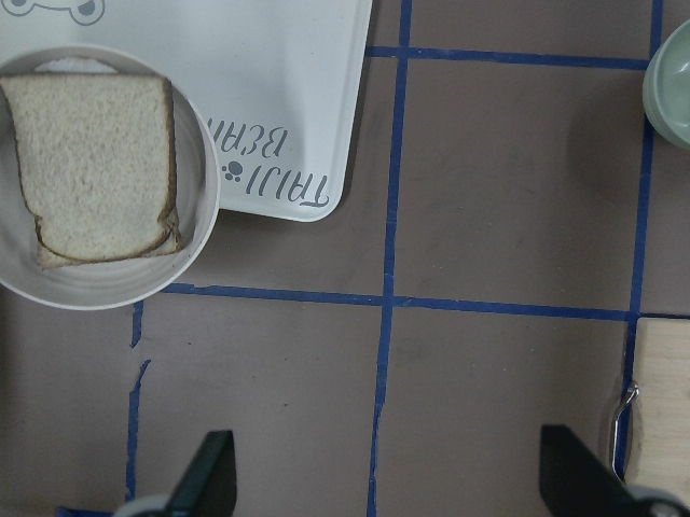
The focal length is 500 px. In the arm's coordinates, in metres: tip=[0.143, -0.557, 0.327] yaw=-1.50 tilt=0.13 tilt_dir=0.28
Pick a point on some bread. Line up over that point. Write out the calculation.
Bread: at (94, 134)
Going straight down, the gripper lands at: (370, 323)
Error right in the image ~ -0.202 m
Error up in the image ~ 0.159 m
Image right, in the arm's axes = (cos(yaw), sin(yaw)) = (cos(-1.50), sin(-1.50)) = (0.071, -0.997)
Image up, in the arm's axes = (-sin(yaw), cos(yaw)) = (0.997, 0.071)
Move = error right * image right + error up * image up = -0.202 * (0.071, -0.997) + 0.159 * (0.997, 0.071) = (0.144, 0.213) m
Target = tip + move = (0.143, -0.557) + (0.144, 0.213) = (0.287, -0.344) m
Length of the move = sqrt(0.144**2 + 0.213**2) = 0.257 m
Lined up to begin with (within 0.02 m)? 0.257 >= 0.02, so no
